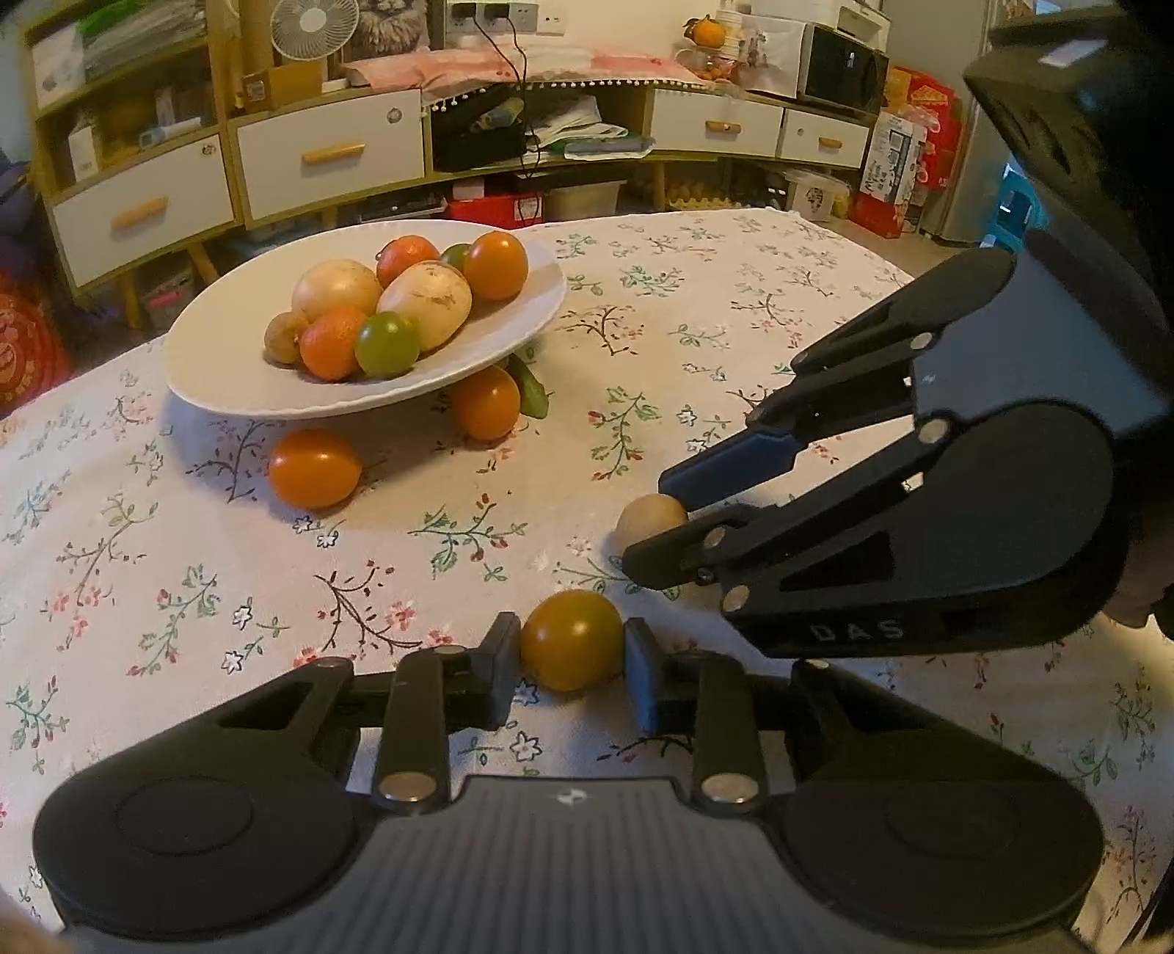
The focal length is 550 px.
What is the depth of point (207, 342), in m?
0.227
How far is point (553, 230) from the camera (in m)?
0.398
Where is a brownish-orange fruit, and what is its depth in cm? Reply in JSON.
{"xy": [571, 641], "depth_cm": 14.1}
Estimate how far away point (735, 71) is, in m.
1.194
